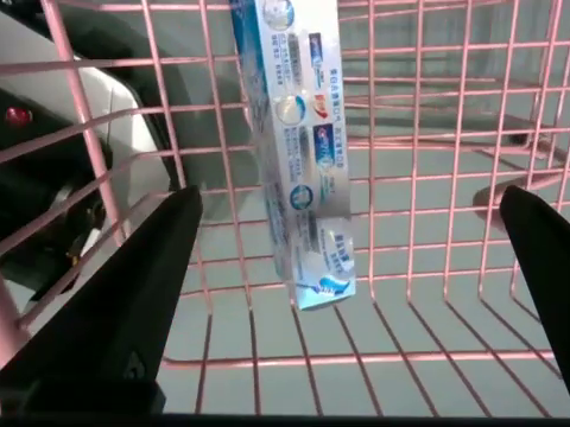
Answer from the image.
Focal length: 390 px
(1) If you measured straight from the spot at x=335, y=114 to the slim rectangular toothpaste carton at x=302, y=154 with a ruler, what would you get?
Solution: Roughly 2 cm
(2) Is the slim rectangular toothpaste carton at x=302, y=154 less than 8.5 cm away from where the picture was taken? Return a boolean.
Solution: False
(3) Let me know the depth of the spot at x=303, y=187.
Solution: Roughly 17 cm
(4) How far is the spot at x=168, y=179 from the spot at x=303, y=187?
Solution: Roughly 52 cm
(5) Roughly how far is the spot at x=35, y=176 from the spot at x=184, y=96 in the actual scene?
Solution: Roughly 31 cm
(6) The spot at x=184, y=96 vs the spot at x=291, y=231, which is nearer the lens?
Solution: The spot at x=291, y=231
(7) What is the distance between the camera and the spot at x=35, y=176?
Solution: Roughly 64 cm
